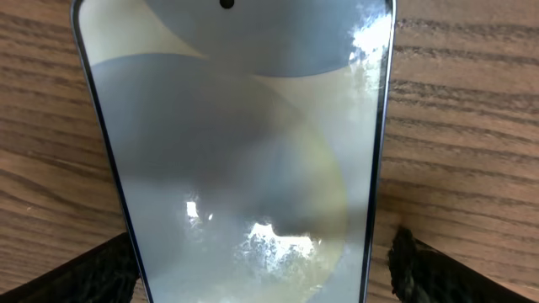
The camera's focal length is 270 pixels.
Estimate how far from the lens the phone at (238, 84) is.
7.4 centimeters
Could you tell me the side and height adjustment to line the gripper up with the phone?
0.8 centimeters to the left; 5.6 centimeters up
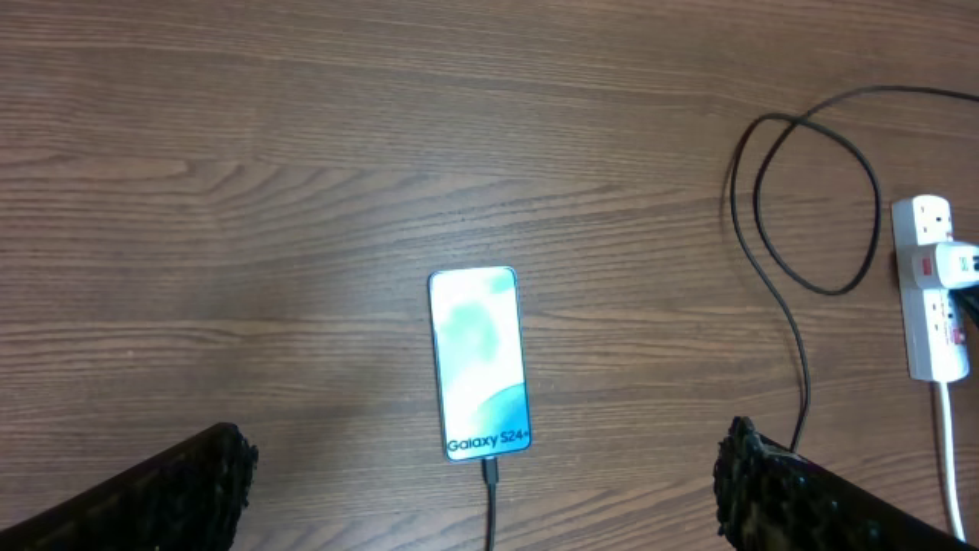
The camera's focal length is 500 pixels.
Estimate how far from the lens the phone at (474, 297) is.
42.4 centimeters
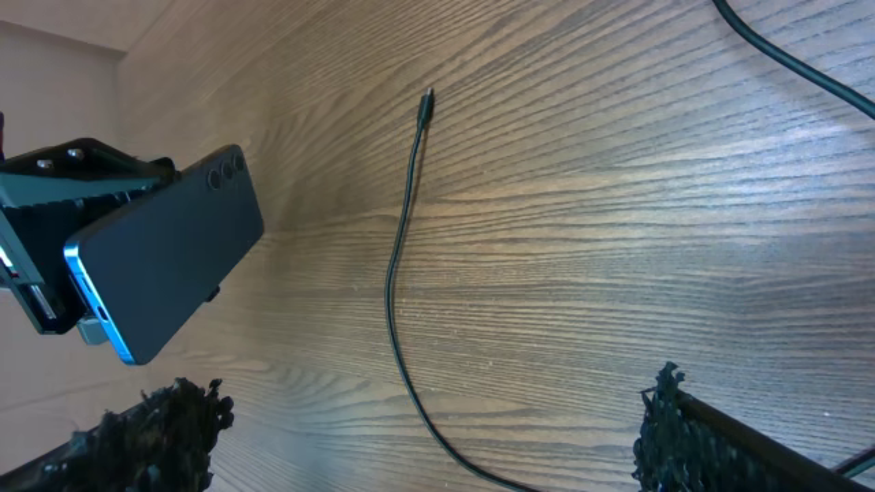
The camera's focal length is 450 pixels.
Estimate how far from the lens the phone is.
23.6 centimeters
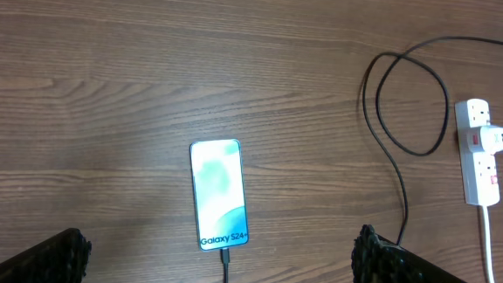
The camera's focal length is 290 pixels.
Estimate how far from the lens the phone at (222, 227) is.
41.8 centimeters
